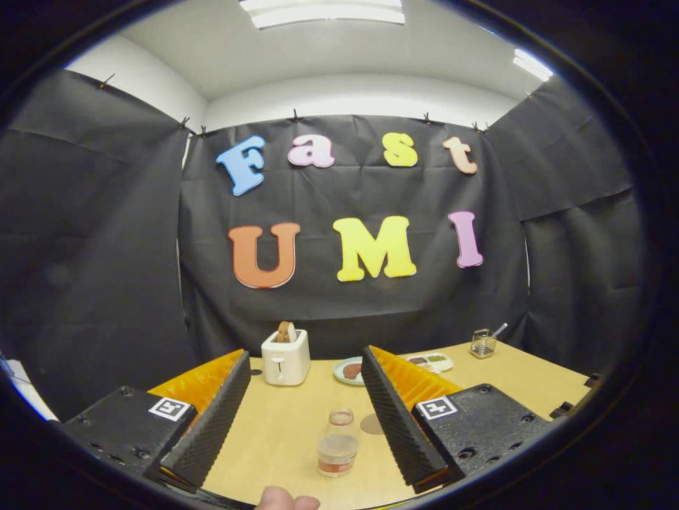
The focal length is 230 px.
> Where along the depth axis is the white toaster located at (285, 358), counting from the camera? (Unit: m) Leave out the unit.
0.608
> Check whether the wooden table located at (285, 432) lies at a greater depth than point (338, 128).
No
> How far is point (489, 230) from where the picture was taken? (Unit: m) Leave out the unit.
1.049
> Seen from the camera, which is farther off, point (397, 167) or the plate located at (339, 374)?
point (397, 167)
